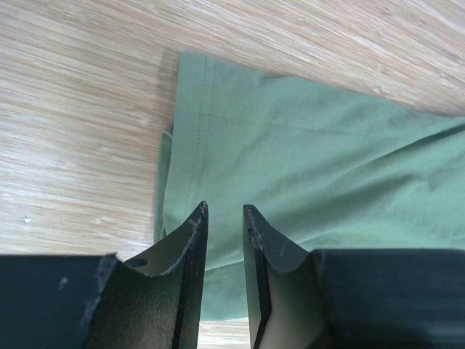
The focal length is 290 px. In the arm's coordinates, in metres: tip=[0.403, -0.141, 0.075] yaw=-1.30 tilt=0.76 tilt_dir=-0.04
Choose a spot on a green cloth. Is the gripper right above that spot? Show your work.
Green cloth: pixel (344, 169)
Going straight down, the gripper lands at: (205, 189)
Gap right in the picture ≈ 0.110 m
Gap up in the picture ≈ 0.012 m
Picture right, in the arm's axes = (cos(yaw), sin(yaw)) = (cos(-1.30), sin(-1.30)) = (0.267, -0.964)
Picture up, in the arm's axes = (-sin(yaw), cos(yaw)) = (0.964, 0.267)
Move = gap right × picture right + gap up × picture up = 0.110 × (0.267, -0.964) + 0.012 × (0.964, 0.267) = (0.041, -0.103) m
Target = tip + move = (0.403, -0.141) + (0.041, -0.103) = (0.444, -0.244) m
Length of the move = √(0.041² + (-0.103)²) = 0.111 m
Lined up (within 0.02 m)? 0.111 ≥ 0.02, so no
